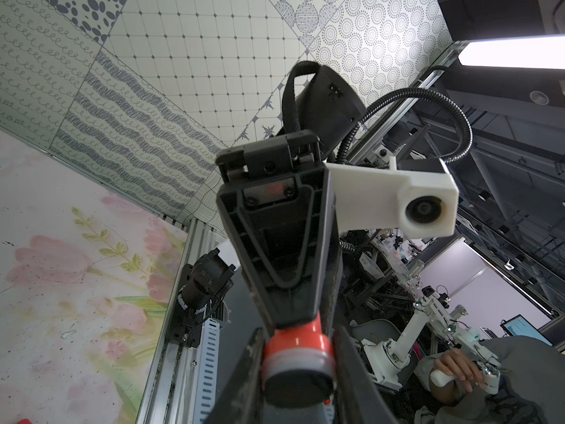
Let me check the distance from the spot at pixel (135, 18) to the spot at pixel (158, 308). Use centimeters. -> Approximately 60.9 centimeters.
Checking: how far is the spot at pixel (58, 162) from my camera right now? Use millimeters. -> Approximately 609 millimeters.
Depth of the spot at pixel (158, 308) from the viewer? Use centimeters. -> Approximately 52.6 centimeters.
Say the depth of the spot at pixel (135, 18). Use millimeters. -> Approximately 558 millimeters.
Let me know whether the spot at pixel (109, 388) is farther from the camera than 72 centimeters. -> No.
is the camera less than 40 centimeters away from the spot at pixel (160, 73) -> No.
